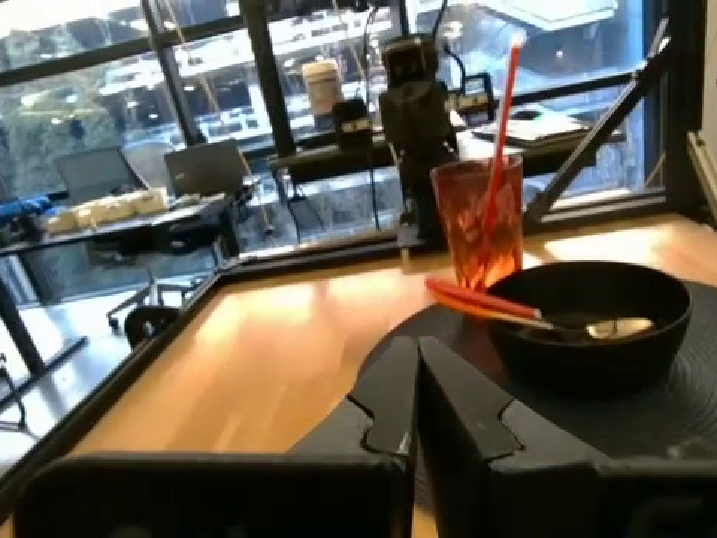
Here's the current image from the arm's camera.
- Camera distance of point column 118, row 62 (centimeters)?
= 337.4
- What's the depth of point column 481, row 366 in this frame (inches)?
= 16.5
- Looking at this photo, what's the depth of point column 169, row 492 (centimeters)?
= 3.5
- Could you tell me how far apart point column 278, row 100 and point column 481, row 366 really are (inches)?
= 34.3
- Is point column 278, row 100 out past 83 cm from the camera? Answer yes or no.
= yes
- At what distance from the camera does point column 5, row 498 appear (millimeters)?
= 381
